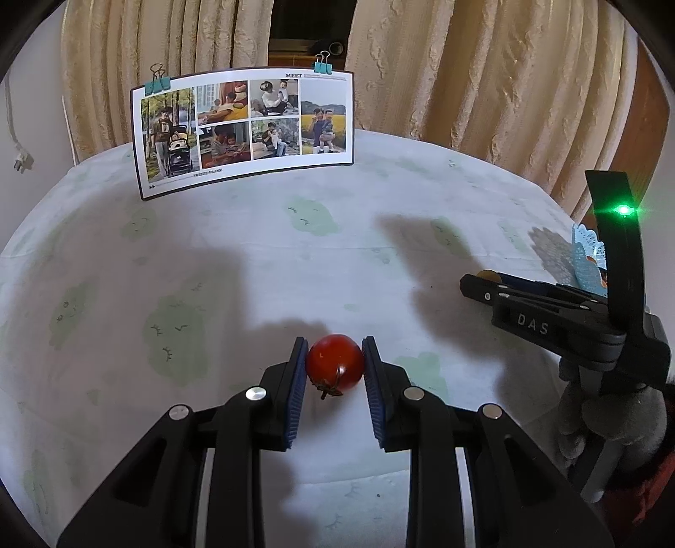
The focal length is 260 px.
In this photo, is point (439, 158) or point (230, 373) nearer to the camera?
point (230, 373)

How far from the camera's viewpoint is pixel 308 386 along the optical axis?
13.8cm

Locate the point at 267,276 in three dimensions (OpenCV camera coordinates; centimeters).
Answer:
(-5.0, -0.2, 18.9)

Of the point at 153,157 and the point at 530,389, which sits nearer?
the point at 530,389

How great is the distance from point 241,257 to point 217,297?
4.2 cm

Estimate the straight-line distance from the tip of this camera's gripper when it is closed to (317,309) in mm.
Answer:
48

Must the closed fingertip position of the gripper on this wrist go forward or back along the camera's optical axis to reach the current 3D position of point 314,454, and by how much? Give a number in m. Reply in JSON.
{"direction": "back", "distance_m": 0.019}

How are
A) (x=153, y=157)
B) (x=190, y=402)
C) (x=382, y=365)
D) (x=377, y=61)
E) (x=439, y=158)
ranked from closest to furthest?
1. (x=382, y=365)
2. (x=190, y=402)
3. (x=153, y=157)
4. (x=439, y=158)
5. (x=377, y=61)

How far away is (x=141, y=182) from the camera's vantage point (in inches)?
8.96

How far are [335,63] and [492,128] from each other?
491mm

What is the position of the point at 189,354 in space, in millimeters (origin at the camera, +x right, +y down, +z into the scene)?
(-89, 47, 137)

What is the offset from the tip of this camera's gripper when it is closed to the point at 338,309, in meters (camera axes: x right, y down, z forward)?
(0.003, -0.013, 0.047)

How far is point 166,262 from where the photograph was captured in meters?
0.183

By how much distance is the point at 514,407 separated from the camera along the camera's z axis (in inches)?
5.35

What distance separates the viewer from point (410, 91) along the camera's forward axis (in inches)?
19.44

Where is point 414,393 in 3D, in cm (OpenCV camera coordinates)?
(2.5, 3.7, 7.4)

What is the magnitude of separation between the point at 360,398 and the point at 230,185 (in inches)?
10.42

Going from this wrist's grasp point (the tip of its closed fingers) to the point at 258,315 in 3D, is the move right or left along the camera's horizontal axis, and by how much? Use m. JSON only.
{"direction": "left", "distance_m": 0.050}

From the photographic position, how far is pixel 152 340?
13.7 centimetres

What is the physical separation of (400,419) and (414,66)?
0.686 m

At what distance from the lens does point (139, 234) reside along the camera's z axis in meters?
0.202

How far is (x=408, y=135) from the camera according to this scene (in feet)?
1.866

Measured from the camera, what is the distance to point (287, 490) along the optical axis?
0.096 meters

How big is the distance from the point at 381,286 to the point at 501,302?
0.092 meters

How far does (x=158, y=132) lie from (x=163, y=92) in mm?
50

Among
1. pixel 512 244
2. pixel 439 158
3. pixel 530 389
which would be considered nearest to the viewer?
pixel 530 389
